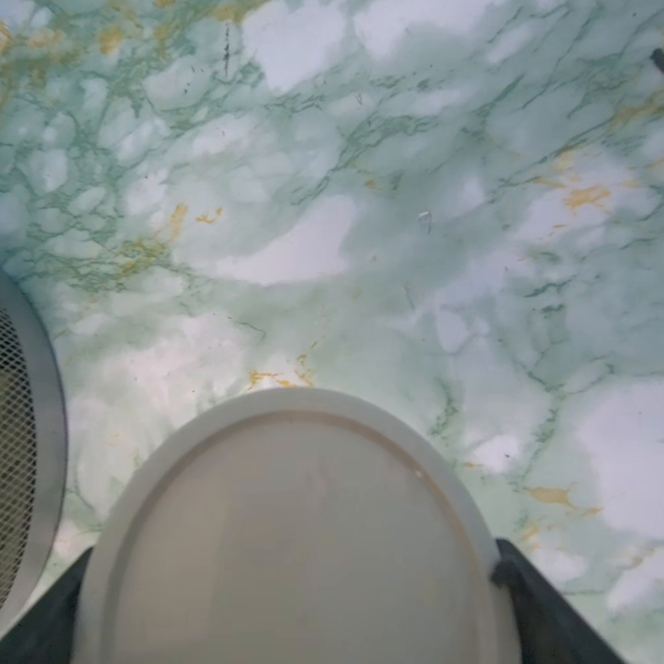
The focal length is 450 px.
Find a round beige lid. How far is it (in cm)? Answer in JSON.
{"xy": [298, 569], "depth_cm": 8.1}
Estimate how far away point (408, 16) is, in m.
0.181
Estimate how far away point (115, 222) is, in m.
0.221
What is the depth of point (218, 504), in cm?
8.3
